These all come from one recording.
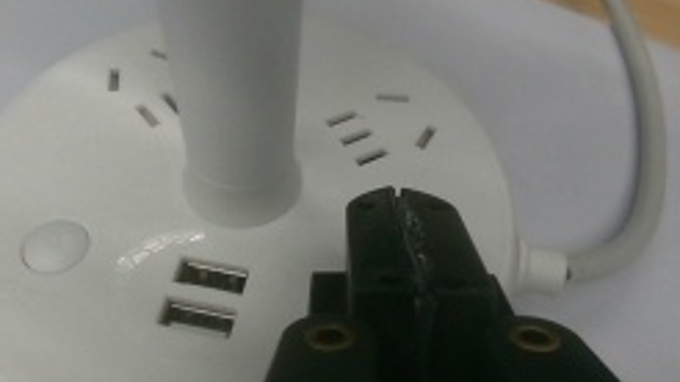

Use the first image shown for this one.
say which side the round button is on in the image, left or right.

left

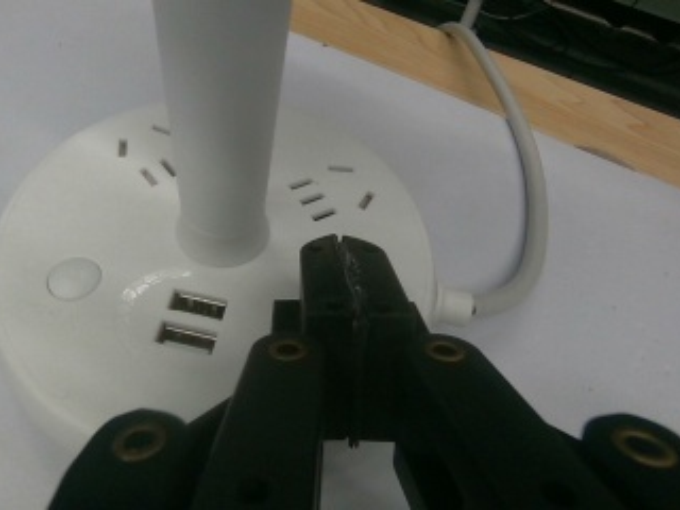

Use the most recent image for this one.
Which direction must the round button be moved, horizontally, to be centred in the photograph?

right

